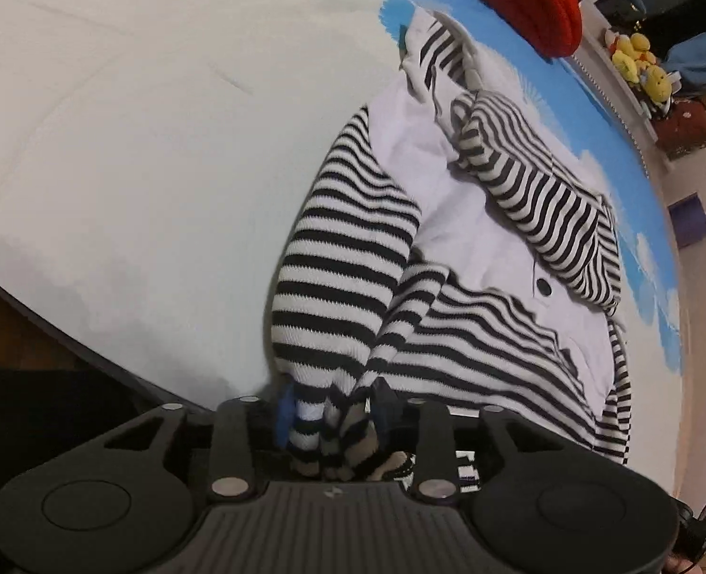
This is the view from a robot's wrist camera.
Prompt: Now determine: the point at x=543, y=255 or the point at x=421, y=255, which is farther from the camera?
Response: The point at x=543, y=255, I'd say.

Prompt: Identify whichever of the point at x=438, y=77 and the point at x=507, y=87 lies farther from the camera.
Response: Probably the point at x=507, y=87.

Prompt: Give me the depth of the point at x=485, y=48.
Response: About 45.9 cm.

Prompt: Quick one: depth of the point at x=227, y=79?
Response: It's about 20.4 cm away.

